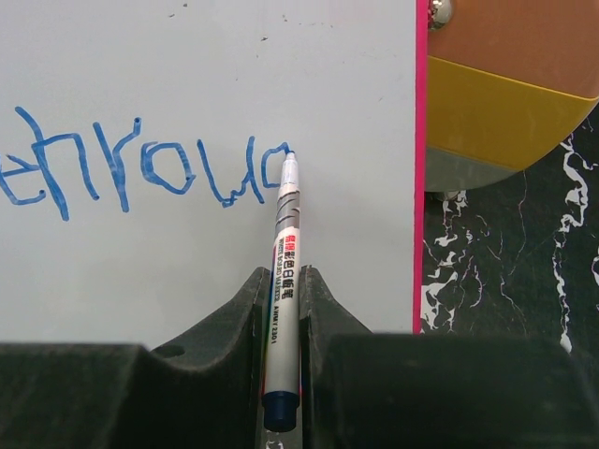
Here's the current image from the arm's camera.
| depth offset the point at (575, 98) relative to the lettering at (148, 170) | 4.3 centimetres. |
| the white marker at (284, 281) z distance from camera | 13.4 centimetres. |
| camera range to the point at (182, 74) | 17.1 centimetres. |
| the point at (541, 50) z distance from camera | 21.3 centimetres. |
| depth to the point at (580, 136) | 43.9 centimetres. |
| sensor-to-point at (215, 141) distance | 18.9 centimetres. |
